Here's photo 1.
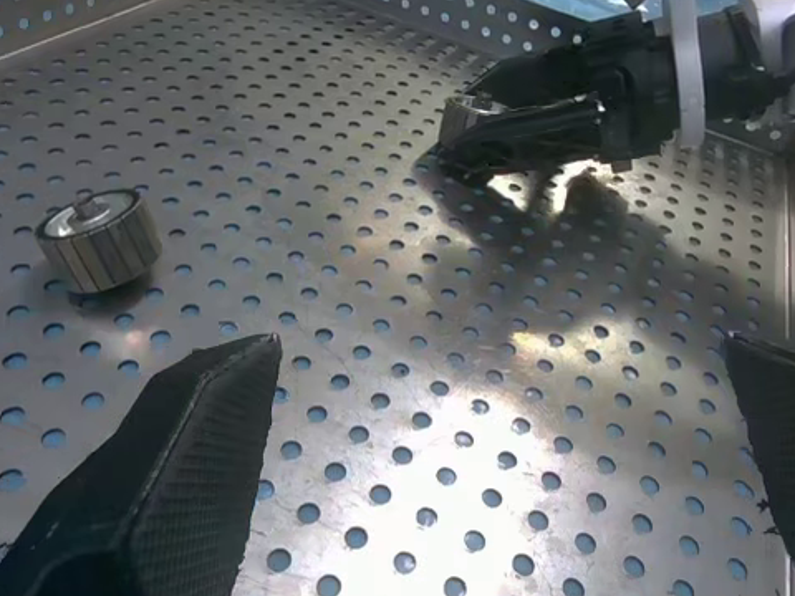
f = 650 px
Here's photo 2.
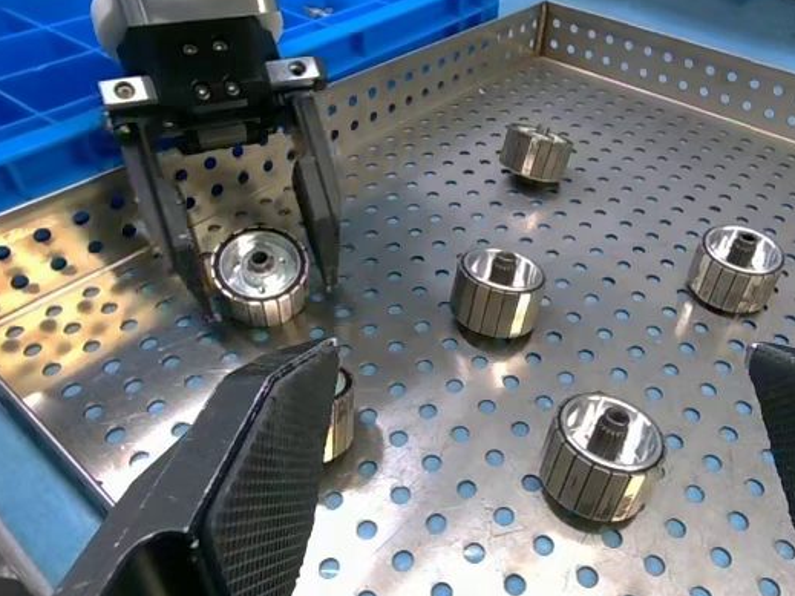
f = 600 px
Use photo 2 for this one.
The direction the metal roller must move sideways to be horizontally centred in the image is left.
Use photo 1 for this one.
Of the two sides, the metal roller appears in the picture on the left.
